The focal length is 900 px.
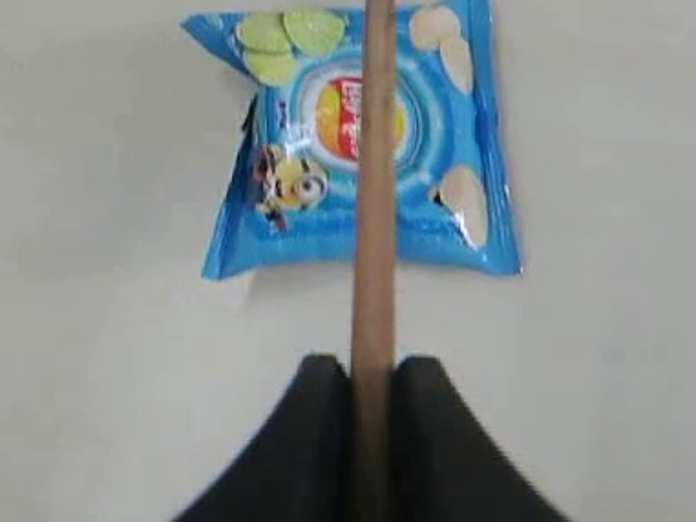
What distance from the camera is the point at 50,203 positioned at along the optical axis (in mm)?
415

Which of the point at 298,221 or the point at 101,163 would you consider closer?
the point at 298,221

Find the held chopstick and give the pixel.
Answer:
[375,68]

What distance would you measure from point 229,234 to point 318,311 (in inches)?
2.34

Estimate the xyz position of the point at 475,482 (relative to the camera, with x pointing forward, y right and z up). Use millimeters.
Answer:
(86, 12, -21)

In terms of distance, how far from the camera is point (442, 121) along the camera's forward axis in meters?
0.379

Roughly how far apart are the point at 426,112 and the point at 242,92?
0.093 m

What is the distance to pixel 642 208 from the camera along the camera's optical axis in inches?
15.48

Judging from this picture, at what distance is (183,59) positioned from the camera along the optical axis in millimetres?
423

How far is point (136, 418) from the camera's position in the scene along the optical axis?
1.292 feet

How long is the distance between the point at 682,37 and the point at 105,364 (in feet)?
0.974

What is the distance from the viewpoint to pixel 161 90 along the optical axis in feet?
1.382

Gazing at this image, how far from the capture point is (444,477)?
0.086 metres

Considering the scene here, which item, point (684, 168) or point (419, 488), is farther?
point (684, 168)

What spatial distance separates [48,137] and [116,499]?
16.7 centimetres

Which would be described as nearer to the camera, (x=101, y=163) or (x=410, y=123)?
(x=410, y=123)

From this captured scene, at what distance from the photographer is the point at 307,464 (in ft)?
0.289

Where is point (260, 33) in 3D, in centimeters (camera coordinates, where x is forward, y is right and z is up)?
(36.6, -3.6, 9.4)
